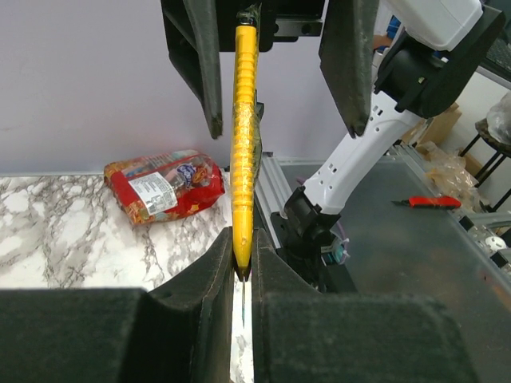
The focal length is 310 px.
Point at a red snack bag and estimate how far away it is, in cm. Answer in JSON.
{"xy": [171, 187], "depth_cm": 59.2}
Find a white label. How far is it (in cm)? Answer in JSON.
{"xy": [153, 189], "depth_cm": 58.1}
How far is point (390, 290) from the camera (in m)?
0.60
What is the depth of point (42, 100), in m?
0.58
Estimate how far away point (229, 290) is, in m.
0.08
